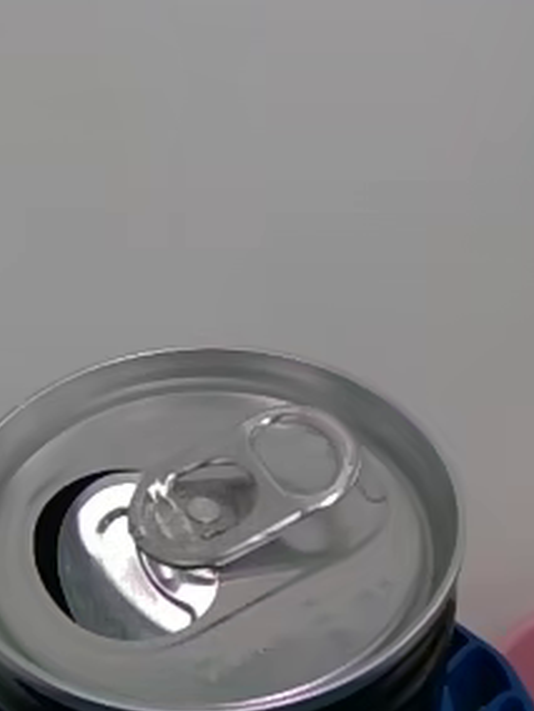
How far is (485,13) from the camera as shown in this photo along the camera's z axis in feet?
1.02

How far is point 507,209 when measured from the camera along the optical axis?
0.34m

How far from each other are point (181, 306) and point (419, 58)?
0.352ft

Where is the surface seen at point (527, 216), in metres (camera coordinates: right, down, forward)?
(0.089, -0.048, 0.340)

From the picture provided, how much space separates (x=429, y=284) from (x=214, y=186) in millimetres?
84

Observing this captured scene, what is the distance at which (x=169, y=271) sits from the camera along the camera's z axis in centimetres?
29.4

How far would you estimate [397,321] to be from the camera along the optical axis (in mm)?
331

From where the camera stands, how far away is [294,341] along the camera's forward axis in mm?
316

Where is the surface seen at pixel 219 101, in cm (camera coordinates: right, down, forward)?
(-1.4, -7.5, 28.6)

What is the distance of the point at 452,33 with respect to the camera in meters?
0.31

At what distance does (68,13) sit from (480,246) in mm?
155

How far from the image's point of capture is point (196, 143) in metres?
0.29

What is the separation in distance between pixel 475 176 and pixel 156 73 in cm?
11.3

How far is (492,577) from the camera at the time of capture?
384 mm

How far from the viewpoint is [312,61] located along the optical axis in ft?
0.96

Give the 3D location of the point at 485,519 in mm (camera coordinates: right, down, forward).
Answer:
(81, 61, 372)
